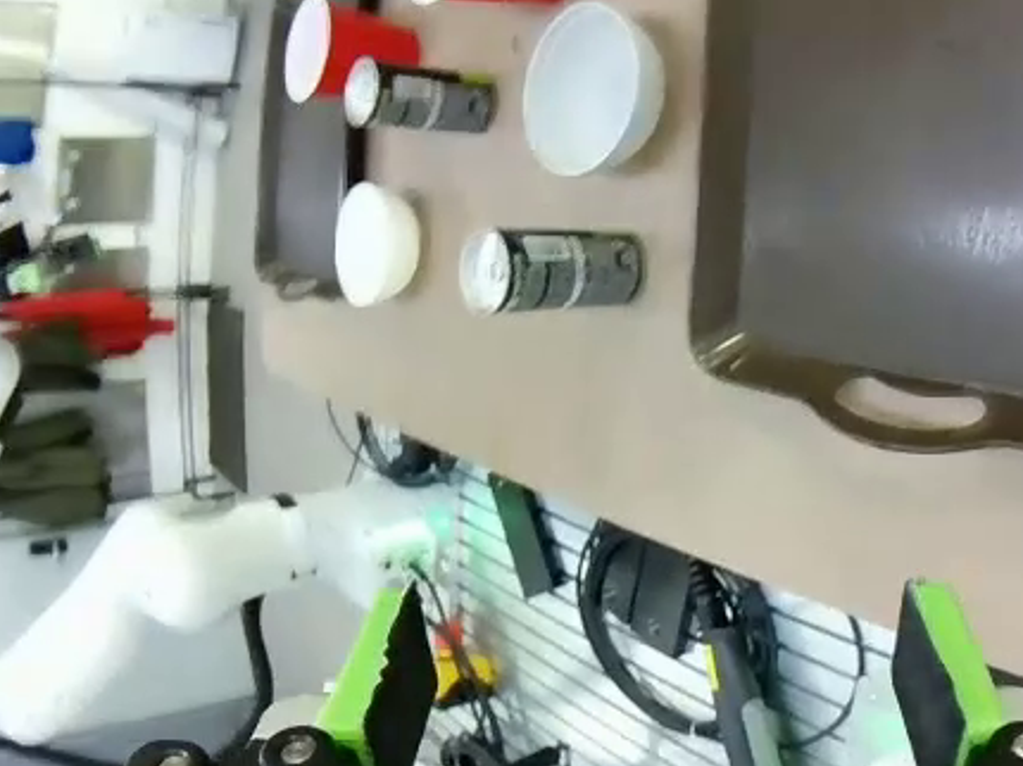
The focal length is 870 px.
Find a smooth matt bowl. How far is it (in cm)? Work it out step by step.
Pixel: (595, 89)
Edges: (593, 1), (593, 170)
Size in pixels = 170 − 1 = 169 px
Actual size ≈ 11.4 cm
Depth = focal length × actual size / size in pixels = 870 × 11.4 / 169 = 58.7 cm
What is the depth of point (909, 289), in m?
0.434
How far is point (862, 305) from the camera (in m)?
0.456
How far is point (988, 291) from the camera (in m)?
0.402
